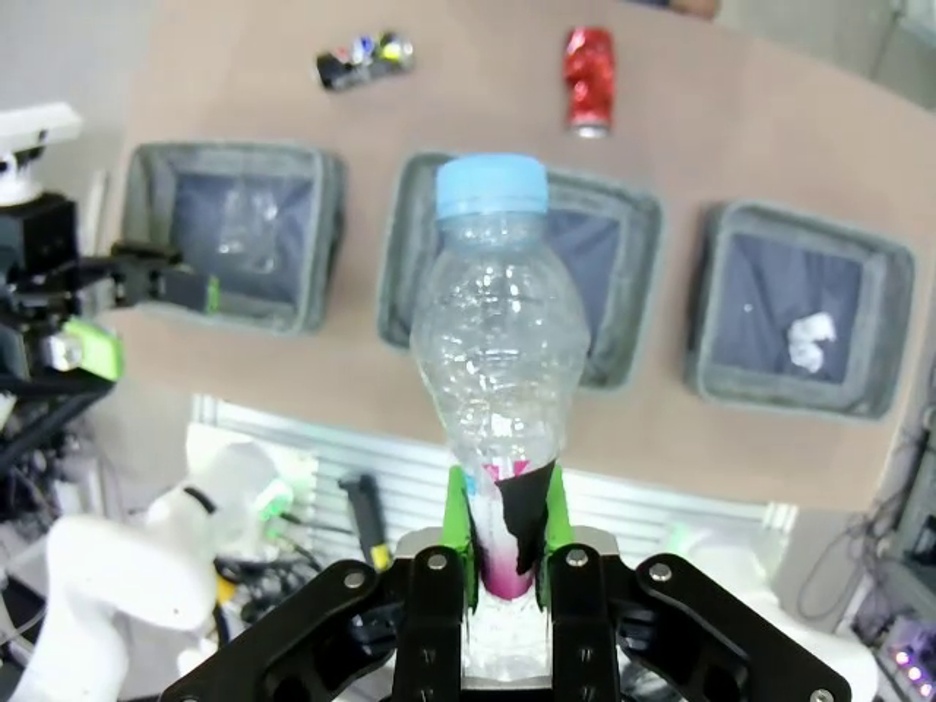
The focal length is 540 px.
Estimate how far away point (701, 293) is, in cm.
56.8
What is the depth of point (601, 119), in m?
0.538
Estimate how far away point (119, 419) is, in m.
1.745
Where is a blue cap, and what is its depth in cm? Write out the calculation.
Pixel: (495, 186)
Edges: (436, 187), (547, 184)
Size in pixels = √((547 - 436)² + (187 - 184)²) = 111 px
True size ≈ 3.0 cm
Distance = focal length × true size / size in pixels = 540 × 3.0 / 111 = 14.6 cm
